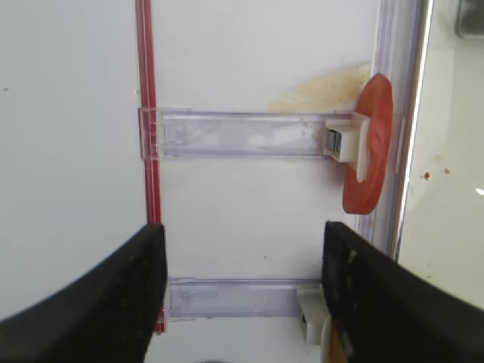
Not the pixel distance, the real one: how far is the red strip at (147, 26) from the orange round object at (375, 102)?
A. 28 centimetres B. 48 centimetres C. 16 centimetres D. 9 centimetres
C

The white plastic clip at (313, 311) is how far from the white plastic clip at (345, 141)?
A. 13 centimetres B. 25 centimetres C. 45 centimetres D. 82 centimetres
A

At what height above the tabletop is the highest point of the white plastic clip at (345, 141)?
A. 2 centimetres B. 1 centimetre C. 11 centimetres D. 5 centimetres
D

